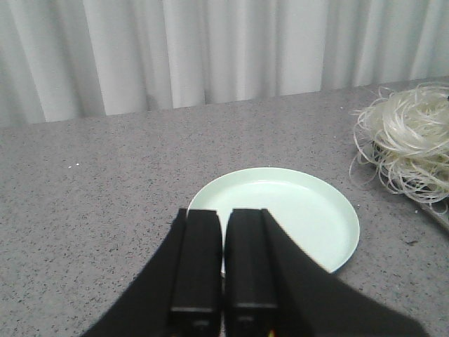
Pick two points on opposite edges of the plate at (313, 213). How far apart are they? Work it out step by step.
Real span ≈ 18.1 cm
Opposite edges: (205, 186), (358, 236)
Apparent span = sqrt((358 - 205)^2 + (236 - 186)^2) = 161 px
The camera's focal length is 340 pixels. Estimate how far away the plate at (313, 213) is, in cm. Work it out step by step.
Depth = focal length * real span / apparent span = 340 * 18.1 / 161 = 38.2 cm
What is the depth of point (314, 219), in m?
0.388
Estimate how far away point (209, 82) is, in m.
0.715
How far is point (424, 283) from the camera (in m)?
0.313
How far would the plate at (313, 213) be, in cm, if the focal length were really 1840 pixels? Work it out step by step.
Depth = focal length * real span / apparent span = 1840 * 18.1 / 161 = 206.9 cm
